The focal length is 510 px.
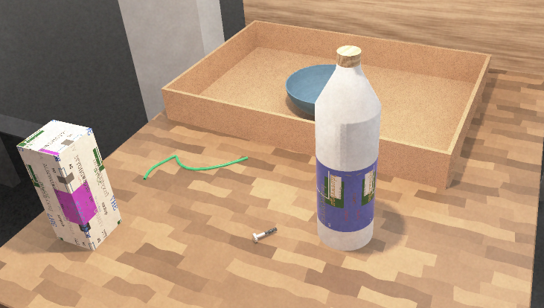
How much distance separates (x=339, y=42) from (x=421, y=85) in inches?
9.21

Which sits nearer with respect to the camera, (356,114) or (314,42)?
(356,114)

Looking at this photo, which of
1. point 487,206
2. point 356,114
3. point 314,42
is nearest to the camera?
point 356,114

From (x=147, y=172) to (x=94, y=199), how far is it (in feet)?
0.585

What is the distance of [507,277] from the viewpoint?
2.335 ft

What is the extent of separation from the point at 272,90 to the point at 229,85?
10.9cm

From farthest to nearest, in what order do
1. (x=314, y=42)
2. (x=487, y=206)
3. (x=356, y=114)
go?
1. (x=314, y=42)
2. (x=487, y=206)
3. (x=356, y=114)

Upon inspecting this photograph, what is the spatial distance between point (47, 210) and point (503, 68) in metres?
1.024

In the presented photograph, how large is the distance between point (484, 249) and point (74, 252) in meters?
0.636

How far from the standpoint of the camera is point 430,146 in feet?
3.174

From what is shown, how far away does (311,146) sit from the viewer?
0.962m

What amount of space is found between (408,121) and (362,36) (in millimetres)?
288

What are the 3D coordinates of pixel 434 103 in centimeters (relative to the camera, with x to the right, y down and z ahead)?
(35.2, -10.9, 108.9)

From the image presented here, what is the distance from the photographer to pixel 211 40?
1870mm

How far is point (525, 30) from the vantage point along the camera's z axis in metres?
1.122

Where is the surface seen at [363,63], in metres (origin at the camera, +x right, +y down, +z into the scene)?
(0.228, -0.225, 1.257)

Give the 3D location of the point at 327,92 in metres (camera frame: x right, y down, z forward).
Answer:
(0.072, -0.079, 0.647)

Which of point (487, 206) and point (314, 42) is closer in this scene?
point (487, 206)

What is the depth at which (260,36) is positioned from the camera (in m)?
1.361

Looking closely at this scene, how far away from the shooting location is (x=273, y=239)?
2.634 ft

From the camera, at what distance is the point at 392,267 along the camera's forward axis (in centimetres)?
74.1

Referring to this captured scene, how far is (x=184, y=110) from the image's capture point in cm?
107.8
